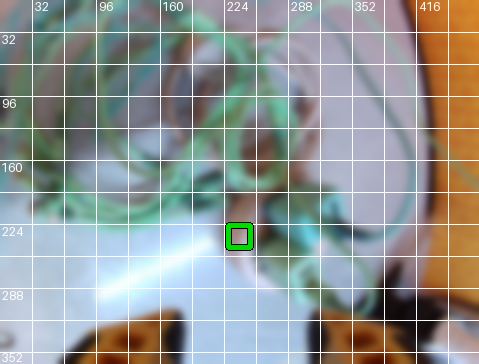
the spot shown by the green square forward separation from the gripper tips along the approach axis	0.091 m
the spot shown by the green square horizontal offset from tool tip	left by 0.002 m
